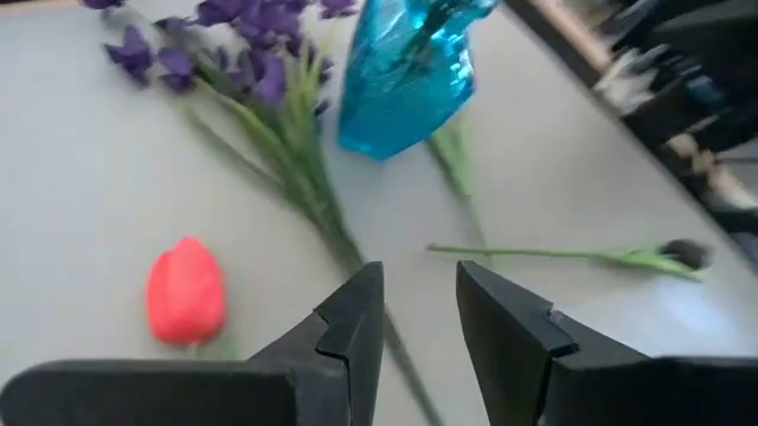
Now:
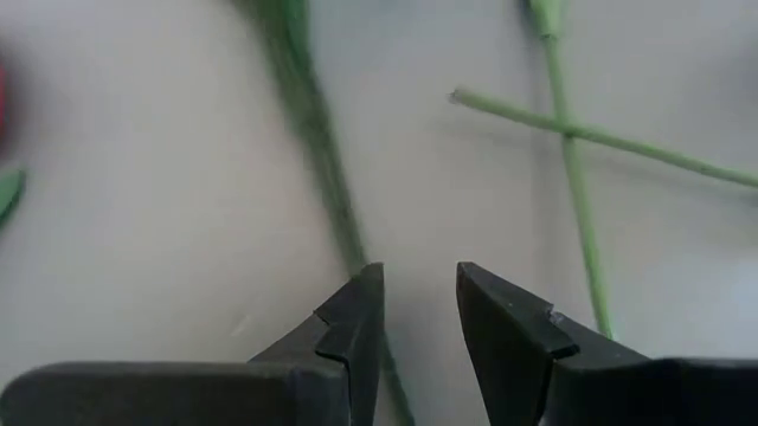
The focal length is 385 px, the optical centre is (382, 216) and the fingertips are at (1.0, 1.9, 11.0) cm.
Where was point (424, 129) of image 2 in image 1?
[411, 264]
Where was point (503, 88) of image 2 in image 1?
[448, 235]
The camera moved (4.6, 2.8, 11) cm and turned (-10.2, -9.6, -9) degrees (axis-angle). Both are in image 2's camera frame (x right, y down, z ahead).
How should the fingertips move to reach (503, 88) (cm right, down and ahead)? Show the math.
Same point in image 1: (448, 235)
Lens distortion: small
Without the rotation = (448, 235) rotated by (10.2, 9.6, 9) degrees = (519, 182)
Disparity in y = 182 - 88 = 94 px
Pixels from centre = 182 - 216 = -34 px
Depth = (focal length · move down - pixels from centre · move ahead) / disparity = (385 · 2.8 - (-34) · 11) / 94 = (1078 - (-374)) / 94 = 1452 / 94 = 15.4 cm
Right of the camera = (x - centre x) · depth / focal length = (503 - 382) · 15.4 / 385 = 4.8 cm
Down from the camera = (y - centre y) · depth / focal length = (88 - 216) · 15.4 / 385 = -5.1 cm
Offset = (right, down, depth) - fingertips = (4.8, -5.1, 15.4) - (1.0, 1.9, 11.0) = (3.8, -7.0, 4.4) cm
Between the fingers? no
